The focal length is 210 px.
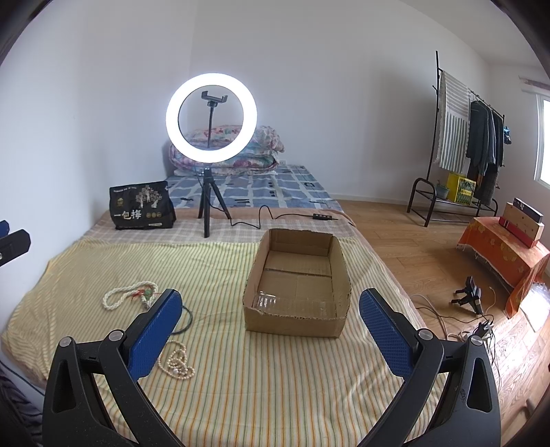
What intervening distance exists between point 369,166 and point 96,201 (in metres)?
2.080

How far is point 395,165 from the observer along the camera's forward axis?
5.884 ft

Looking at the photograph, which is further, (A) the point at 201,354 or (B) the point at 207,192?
(B) the point at 207,192

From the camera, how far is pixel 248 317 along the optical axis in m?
0.306

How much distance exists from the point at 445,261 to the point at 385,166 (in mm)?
1121

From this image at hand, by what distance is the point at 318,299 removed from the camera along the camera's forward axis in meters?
0.390

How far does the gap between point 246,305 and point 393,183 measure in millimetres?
2108

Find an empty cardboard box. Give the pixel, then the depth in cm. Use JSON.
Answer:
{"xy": [298, 282], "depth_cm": 43.5}

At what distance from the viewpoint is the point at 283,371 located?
0.259 meters

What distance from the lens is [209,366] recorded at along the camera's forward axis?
260mm

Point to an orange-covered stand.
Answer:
(505,251)

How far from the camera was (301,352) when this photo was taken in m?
0.290

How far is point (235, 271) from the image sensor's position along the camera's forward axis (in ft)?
1.535

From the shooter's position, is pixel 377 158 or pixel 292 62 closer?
pixel 292 62

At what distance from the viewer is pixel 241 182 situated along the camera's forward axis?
1191 mm

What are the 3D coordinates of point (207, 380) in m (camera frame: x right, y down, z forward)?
(-0.091, 0.218, 0.238)

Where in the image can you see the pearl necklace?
[127,292]

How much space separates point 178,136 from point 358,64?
179.9 centimetres

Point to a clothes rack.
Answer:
(461, 148)

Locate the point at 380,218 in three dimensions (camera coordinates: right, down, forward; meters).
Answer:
(0.915, -0.084, 1.607)

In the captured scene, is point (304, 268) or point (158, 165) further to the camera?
point (158, 165)
